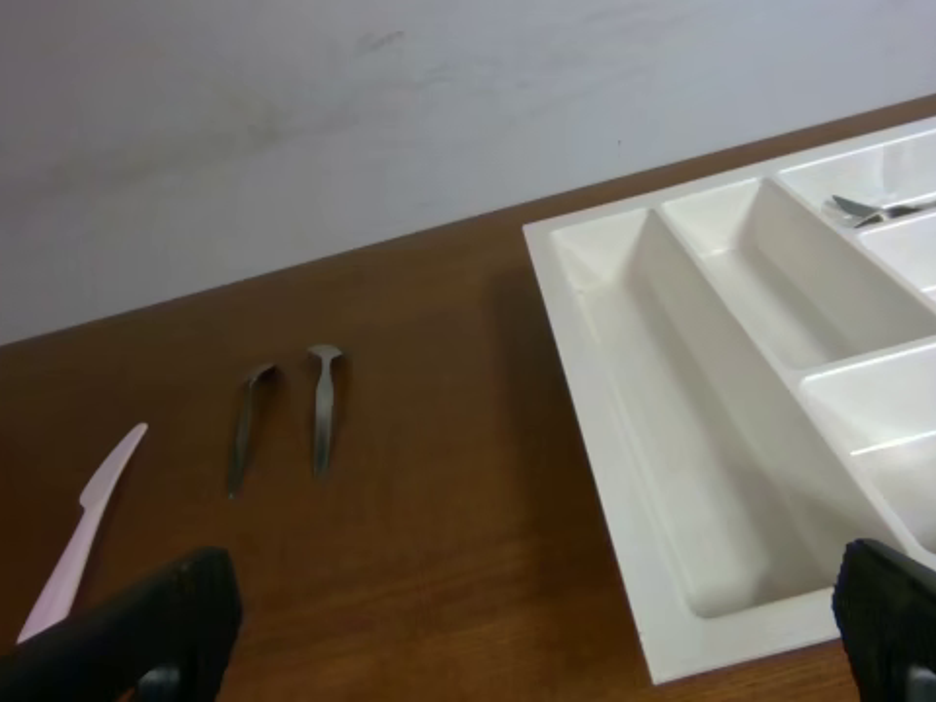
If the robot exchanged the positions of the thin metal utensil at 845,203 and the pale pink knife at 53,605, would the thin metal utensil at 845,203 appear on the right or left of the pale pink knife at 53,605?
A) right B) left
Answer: B) left
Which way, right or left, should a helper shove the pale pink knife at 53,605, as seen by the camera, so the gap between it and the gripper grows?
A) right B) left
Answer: B) left
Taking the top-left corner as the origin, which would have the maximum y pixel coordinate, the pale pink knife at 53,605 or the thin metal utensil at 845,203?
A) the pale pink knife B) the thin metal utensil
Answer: A) the pale pink knife
